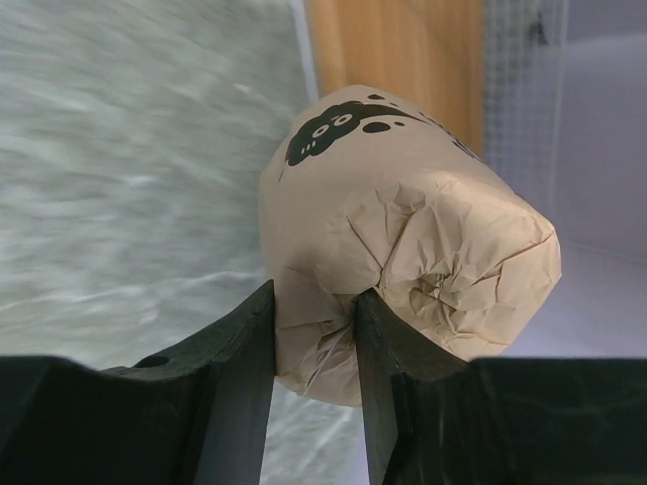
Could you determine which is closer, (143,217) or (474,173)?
(474,173)

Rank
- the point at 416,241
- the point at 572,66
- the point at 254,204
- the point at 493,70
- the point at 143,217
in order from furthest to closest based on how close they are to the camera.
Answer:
the point at 572,66 → the point at 493,70 → the point at 254,204 → the point at 143,217 → the point at 416,241

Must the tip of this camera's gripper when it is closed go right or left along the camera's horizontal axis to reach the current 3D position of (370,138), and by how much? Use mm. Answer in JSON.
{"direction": "right", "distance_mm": 19}

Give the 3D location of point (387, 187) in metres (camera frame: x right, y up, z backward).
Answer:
(0.017, 0.016, -0.119)

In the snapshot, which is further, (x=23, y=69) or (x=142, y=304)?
(x=142, y=304)

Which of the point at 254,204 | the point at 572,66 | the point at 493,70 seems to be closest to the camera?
the point at 254,204

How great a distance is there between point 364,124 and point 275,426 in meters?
0.29

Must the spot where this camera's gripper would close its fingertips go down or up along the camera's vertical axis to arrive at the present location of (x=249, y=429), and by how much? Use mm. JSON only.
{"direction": "down", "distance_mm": 27}

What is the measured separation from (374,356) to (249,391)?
0.107ft

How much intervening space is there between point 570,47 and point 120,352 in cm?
52.5

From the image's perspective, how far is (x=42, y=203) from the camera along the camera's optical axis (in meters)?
0.20

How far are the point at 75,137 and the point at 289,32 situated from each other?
0.14 m

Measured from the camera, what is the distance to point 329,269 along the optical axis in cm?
12.5

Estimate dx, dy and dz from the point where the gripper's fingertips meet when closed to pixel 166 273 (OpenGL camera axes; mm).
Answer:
(-97, -2, -97)

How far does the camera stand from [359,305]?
0.391 ft

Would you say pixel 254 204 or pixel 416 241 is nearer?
pixel 416 241

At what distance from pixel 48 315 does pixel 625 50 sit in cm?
53.9

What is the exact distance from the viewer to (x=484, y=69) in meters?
0.38

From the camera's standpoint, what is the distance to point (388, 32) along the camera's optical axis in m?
0.29

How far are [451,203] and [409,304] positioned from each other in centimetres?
4.1

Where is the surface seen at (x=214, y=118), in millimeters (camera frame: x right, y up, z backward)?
(-71, 74, -241)

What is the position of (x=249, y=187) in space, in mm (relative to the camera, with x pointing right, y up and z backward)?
(-55, 35, -267)

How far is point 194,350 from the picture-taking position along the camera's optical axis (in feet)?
0.27

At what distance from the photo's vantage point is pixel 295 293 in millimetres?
128

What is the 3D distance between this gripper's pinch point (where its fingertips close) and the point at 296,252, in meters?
0.03

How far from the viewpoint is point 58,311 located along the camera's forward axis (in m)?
0.21

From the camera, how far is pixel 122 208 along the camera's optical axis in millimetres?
221
